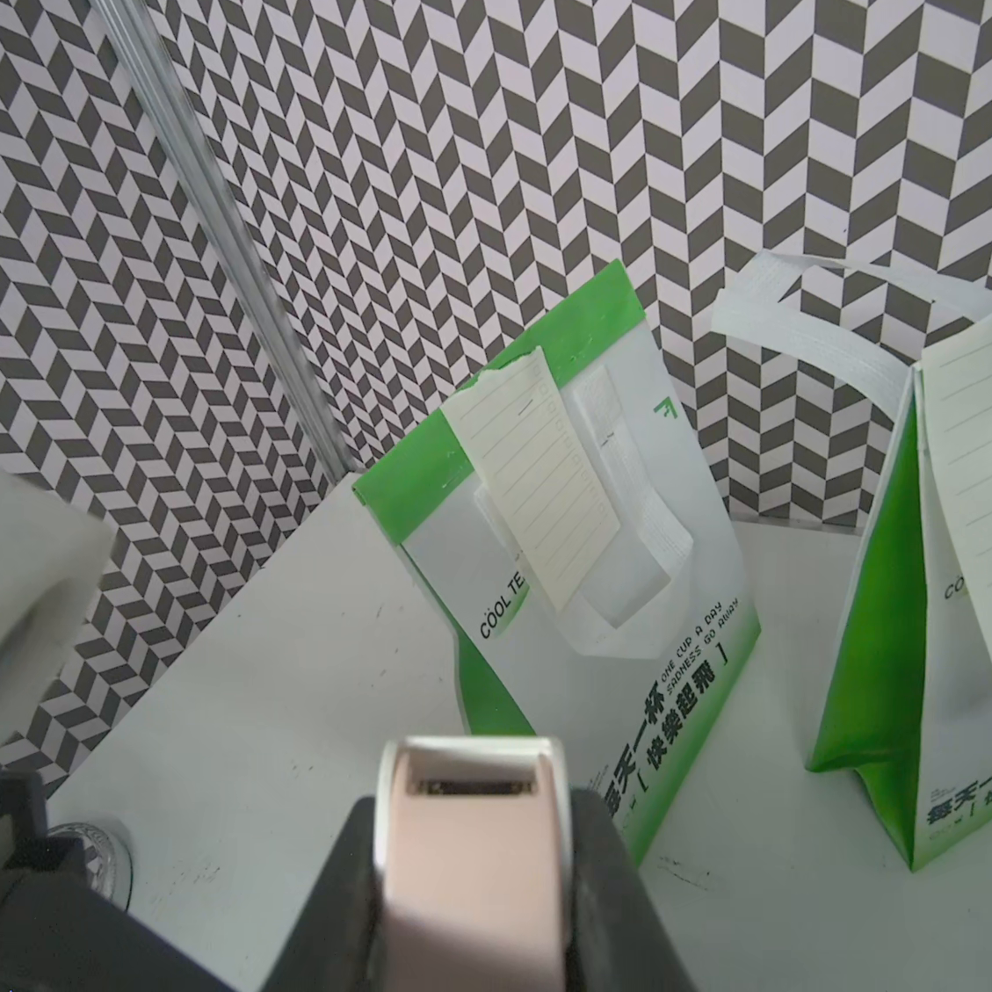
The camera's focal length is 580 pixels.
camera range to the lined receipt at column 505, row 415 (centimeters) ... 27.5
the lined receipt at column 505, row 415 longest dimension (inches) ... 4.3
